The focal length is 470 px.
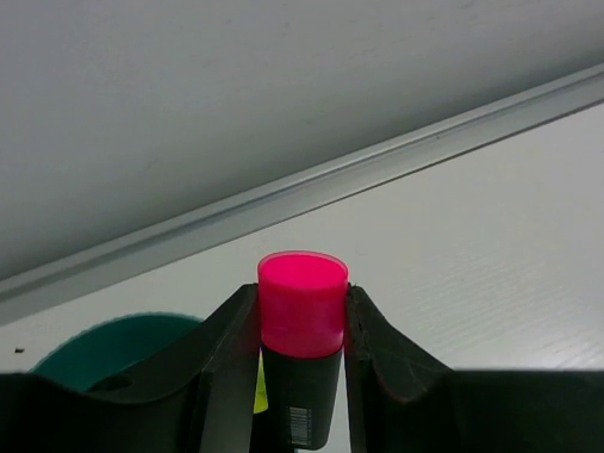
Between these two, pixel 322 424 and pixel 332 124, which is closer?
pixel 322 424

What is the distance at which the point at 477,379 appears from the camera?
0.033 meters

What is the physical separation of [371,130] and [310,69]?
0.364 ft

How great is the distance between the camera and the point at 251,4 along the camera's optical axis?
29.6 centimetres

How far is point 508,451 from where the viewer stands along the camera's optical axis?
0.097ft

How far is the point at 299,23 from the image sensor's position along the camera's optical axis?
321mm

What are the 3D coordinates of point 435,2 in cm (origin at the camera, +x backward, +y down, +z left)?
(-35.3, -17.0, -10.1)

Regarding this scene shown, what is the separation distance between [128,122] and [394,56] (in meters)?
0.214

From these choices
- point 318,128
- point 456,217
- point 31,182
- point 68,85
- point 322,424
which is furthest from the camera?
point 318,128

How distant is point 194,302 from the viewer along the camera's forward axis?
1.151 ft

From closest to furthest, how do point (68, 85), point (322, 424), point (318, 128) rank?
point (322, 424) → point (68, 85) → point (318, 128)

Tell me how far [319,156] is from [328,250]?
11.7cm

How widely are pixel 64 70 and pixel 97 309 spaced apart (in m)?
0.168

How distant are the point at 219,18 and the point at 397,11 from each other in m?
0.135

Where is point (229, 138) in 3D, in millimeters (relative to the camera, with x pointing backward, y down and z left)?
(-384, -71, 59)

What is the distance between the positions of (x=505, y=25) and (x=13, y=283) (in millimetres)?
467

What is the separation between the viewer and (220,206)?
41.2 cm

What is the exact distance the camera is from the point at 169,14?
0.280m

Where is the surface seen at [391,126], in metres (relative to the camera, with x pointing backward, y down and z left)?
(-0.456, -0.097, -0.088)

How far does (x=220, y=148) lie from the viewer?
0.390 m

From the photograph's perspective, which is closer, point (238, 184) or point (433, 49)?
point (433, 49)

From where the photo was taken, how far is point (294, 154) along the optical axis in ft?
1.416
